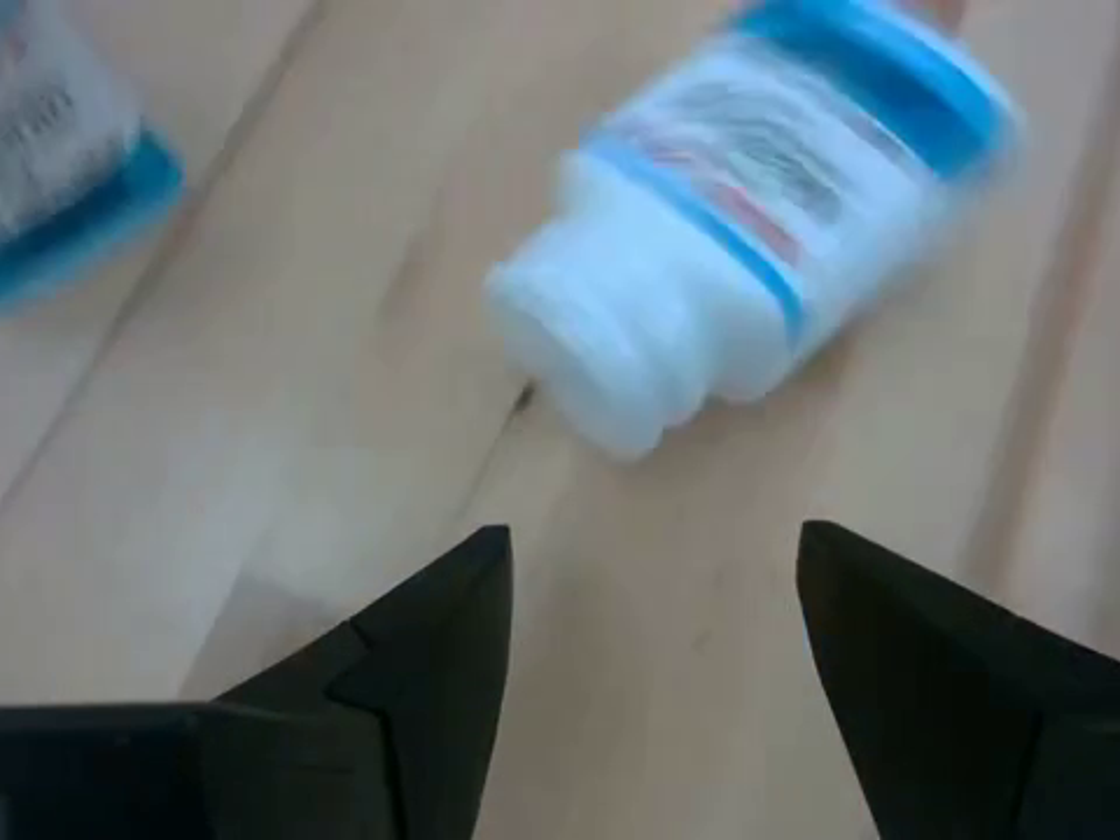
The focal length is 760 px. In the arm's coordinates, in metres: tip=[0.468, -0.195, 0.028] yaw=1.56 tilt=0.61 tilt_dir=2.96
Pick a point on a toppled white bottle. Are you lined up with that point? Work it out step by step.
Toppled white bottle: pixel (766, 199)
Where the gripper would land if lowered straight down: (623, 572)
Error right in the image ≈ 0.016 m
Error up in the image ≈ 0.052 m
Image right, in the arm's axes = (cos(yaw), sin(yaw)) = (cos(1.56), sin(1.56)) = (0.011, 1.000)
Image up, in the arm's axes = (-sin(yaw), cos(yaw)) = (-1.000, 0.011)
Move = error right × image right + error up × image up = 0.016 × (0.011, 1.000) + 0.052 × (-1.000, 0.011) = (-0.052, 0.017) m
Target = tip + move = (0.468, -0.195) + (-0.052, 0.017) = (0.416, -0.178) m
Length of the move = √((-0.052)² + 0.017²) = 0.055 m
Lined up (within 0.02 m)? 0.055 ≥ 0.02, so no
